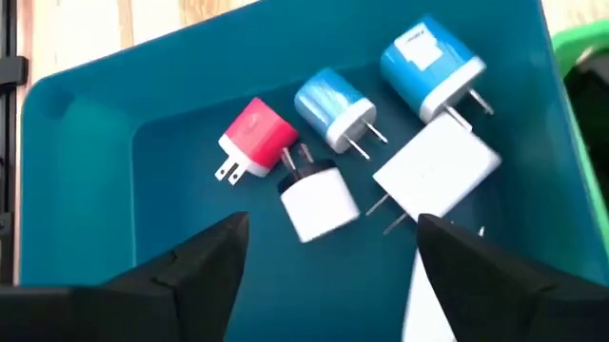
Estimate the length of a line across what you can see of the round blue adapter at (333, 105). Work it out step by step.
Physical span ≈ 4.2 cm
Edge pixels: (309, 79), (362, 136)
Span in the image = sqrt((362 - 309)^2 + (136 - 79)^2) = 78 px
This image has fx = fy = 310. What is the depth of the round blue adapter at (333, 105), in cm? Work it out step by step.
Distance from the camera = focal length * physical span / span in the image = 310 * 4.2 / 78 = 16.7 cm
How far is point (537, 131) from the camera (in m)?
0.12
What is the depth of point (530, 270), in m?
0.07
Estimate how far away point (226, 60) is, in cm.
17.0
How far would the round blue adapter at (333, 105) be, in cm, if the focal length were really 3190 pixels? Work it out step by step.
Distance from the camera = focal length * physical span / span in the image = 3190 * 4.2 / 78 = 171.8 cm
